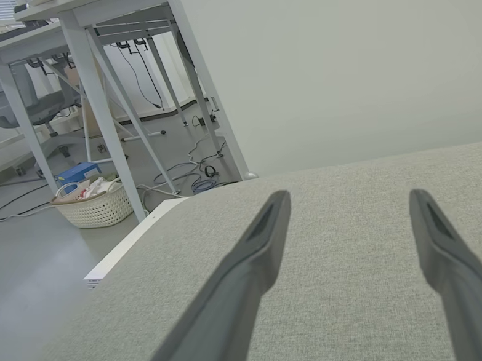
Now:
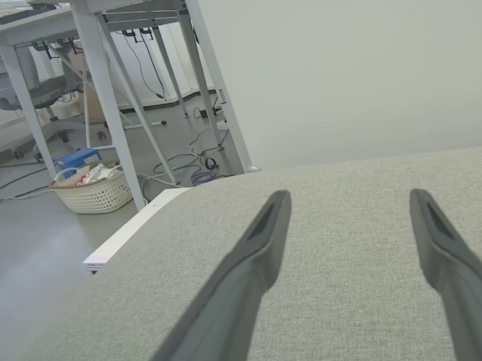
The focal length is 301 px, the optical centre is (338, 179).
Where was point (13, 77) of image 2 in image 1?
[9, 95]
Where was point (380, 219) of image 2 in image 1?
[375, 224]
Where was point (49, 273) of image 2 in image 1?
[54, 289]
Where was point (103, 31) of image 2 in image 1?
[95, 44]
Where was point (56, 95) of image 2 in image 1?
[55, 111]
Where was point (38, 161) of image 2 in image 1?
[40, 177]
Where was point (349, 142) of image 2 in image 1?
[346, 144]
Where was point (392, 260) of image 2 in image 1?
[388, 268]
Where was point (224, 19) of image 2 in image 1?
[211, 26]
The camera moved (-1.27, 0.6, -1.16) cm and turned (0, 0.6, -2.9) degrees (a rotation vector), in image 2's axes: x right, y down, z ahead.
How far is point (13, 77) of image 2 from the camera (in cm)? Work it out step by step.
Match in image 1: (9, 95)
Lens distortion: too large to triangulate
Depth ≈ 124.8 cm
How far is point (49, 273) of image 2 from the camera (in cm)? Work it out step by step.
Match in image 1: (54, 289)
Lens distortion: too large to triangulate
Depth ≈ 107.1 cm
